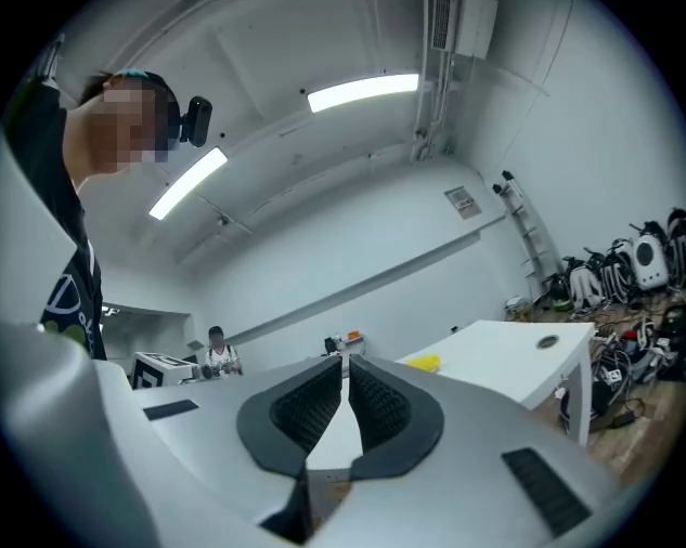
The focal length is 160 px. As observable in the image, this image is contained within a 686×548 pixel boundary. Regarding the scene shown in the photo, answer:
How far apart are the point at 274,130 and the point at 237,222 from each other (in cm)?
146.9

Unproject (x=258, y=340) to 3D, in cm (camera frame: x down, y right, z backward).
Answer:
(105.1, -132.9, -231.3)

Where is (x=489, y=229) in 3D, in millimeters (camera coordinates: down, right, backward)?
(-718, 2343, -2055)

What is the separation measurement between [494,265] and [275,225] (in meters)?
3.561

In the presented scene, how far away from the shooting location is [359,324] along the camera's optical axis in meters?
2.129

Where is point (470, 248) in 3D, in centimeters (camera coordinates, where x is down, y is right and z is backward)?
(-37.8, 190.6, -206.4)

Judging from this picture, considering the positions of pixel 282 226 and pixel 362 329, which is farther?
pixel 282 226

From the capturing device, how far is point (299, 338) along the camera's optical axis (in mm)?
2218

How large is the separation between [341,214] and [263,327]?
6.959 ft

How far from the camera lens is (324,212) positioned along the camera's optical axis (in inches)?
98.56

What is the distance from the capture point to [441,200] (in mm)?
2227

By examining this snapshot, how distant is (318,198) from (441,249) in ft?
6.904

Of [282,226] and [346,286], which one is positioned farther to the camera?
[282,226]

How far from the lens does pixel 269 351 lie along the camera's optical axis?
2248 millimetres

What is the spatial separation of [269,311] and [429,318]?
2.271 m

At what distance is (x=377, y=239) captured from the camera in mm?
2256

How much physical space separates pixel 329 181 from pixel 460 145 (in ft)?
8.343

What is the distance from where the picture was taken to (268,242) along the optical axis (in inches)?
101.31

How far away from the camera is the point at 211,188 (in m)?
1.840

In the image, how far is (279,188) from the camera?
2240mm
